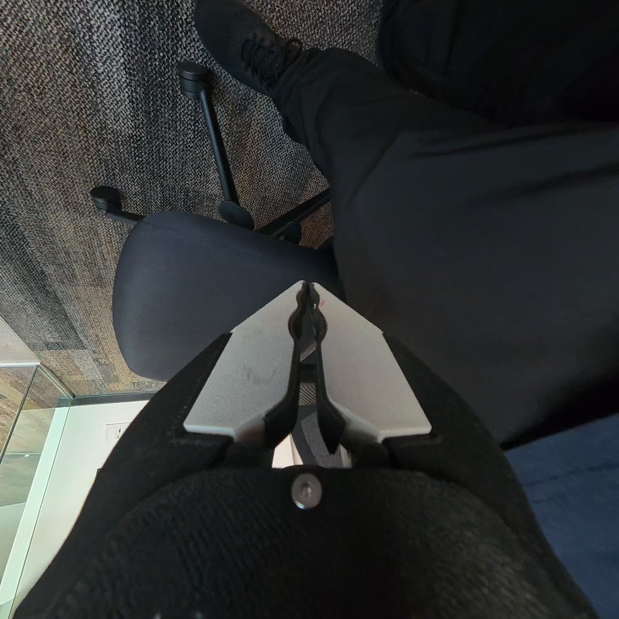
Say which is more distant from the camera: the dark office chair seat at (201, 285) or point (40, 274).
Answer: point (40, 274)
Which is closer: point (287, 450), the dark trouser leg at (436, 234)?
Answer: dark trouser leg at (436, 234)
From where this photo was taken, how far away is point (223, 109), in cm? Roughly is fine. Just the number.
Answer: 61
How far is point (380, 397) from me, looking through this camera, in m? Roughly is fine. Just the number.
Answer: 0.07
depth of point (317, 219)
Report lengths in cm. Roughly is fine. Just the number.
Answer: 91
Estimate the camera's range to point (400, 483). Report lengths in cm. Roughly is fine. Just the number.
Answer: 5
